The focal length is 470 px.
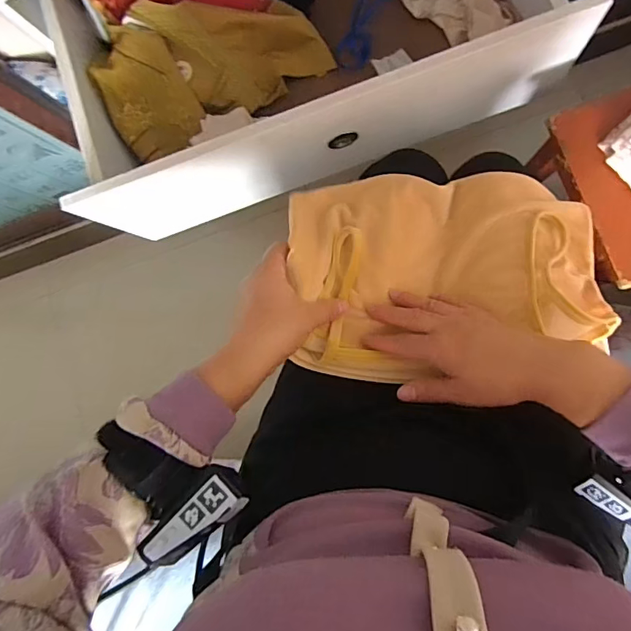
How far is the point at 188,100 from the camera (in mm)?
616

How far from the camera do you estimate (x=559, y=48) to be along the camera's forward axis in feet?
1.58

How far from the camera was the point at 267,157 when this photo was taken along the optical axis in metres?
0.55

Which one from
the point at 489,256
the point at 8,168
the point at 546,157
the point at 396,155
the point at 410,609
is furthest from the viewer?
the point at 8,168

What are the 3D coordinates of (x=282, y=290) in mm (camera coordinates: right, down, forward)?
(-25, -25, 397)

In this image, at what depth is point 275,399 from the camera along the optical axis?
48.6 cm

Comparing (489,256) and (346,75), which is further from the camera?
(346,75)

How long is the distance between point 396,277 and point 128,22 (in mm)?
469

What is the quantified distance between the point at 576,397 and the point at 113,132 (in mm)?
612

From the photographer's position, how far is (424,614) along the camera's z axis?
7.90 inches

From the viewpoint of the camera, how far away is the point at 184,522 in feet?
1.08

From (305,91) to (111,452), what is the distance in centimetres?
52.6

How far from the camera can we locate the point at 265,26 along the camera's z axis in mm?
589

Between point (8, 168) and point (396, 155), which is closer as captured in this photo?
point (396, 155)

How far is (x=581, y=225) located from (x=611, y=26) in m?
0.61

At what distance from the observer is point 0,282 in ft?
3.66

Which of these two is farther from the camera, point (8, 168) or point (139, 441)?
point (8, 168)

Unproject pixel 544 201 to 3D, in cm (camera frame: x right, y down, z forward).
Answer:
(22.9, -11.5, 43.3)

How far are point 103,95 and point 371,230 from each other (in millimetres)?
415

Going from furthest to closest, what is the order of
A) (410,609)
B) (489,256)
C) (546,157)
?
(546,157) → (489,256) → (410,609)

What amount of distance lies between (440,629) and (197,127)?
61.9cm

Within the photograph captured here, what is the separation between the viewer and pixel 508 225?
42.4 cm

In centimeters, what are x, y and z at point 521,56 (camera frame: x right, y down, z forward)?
(23.5, -29.6, 48.3)
